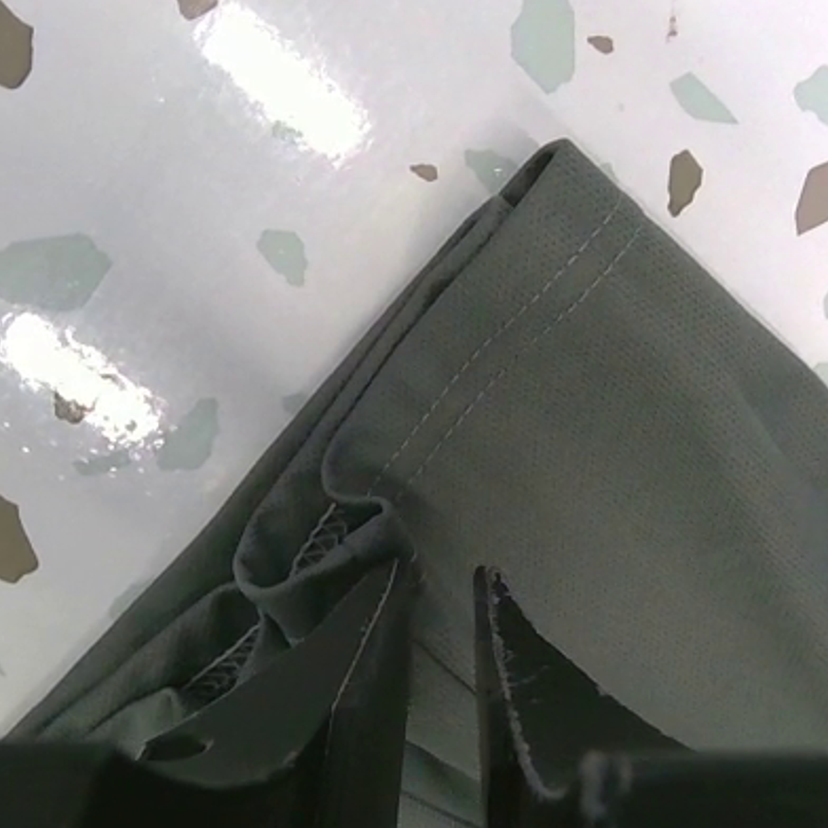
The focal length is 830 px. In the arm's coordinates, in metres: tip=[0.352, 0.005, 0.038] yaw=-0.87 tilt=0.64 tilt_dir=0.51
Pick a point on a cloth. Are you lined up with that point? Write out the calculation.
Cloth: pixel (565, 412)
Going straight down, the gripper lands at: (431, 545)
Gap right in the image: about 0.025 m
Gap up in the image: about 0.027 m
Image right, in the arm's axes = (cos(yaw), sin(yaw)) = (cos(-0.87), sin(-0.87)) = (0.645, -0.764)
Image up, in the arm's axes = (-sin(yaw), cos(yaw)) = (0.764, 0.645)
Move = gap right * image right + gap up * image up = 0.025 * (0.645, -0.764) + 0.027 * (0.764, 0.645) = (0.037, -0.002) m
New position = tip + move = (0.352, 0.005) + (0.037, -0.002) = (0.389, 0.003) m
Length of the move = sqrt(0.037^2 + (-0.002)^2) = 0.037 m
Lined up (within 0.02 m)? 0.037 >= 0.02, so no
